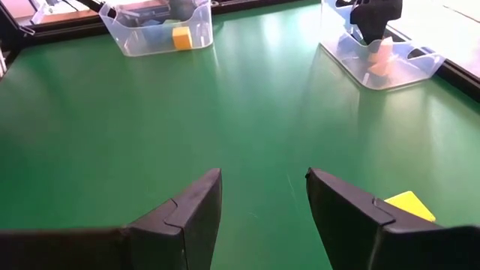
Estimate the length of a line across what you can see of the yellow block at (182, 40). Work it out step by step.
Real size ~ 4.1 cm
Edge pixels: (182, 27), (182, 49)
Apparent size = 49 - 27 = 22 px
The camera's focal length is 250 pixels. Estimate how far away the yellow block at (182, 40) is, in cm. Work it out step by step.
Distance = focal length * real size / apparent size = 250 * 4.1 / 22 = 46.6 cm
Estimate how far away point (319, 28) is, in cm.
53.4
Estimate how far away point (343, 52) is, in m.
0.43
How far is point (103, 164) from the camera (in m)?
0.31
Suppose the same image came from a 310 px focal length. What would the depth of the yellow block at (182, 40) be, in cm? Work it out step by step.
Distance = focal length * real size / apparent size = 310 * 4.1 / 22 = 57.8 cm
